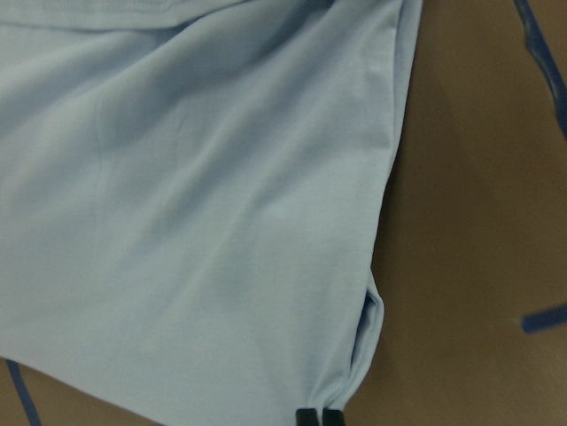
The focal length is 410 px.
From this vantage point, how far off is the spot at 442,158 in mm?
231 mm
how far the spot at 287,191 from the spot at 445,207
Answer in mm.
90 mm
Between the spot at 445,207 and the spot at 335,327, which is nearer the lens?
the spot at 335,327
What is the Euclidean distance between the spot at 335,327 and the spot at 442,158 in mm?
114 mm
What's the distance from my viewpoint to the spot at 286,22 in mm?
242 mm
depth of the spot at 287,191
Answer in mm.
235 mm
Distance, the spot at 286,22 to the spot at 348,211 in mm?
119 mm
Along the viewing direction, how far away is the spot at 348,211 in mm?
217 mm
